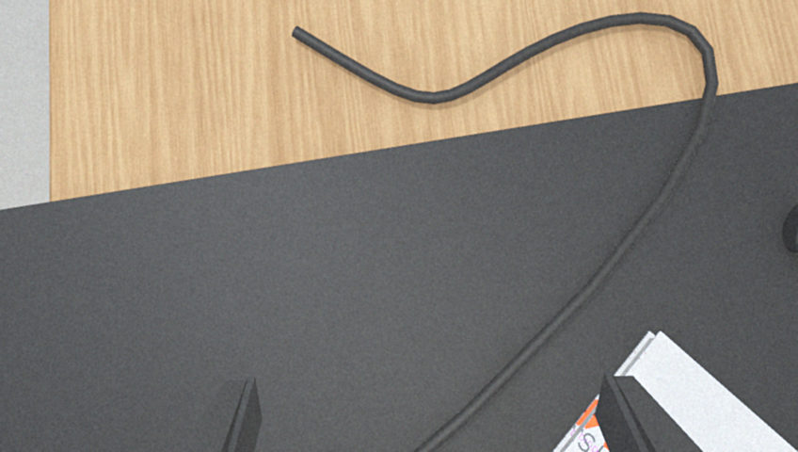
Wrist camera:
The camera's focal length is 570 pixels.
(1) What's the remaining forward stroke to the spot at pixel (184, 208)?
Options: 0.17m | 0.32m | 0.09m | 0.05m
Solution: 0.09m
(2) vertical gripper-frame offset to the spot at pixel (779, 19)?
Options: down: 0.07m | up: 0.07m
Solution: up: 0.07m
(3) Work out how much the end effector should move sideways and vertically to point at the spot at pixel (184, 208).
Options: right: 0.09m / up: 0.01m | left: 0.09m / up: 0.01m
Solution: left: 0.09m / up: 0.01m
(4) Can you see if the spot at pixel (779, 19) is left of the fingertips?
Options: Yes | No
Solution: No
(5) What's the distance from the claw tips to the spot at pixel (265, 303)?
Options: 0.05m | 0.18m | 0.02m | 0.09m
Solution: 0.09m
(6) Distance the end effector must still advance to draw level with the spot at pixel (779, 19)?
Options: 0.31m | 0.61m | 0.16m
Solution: 0.16m
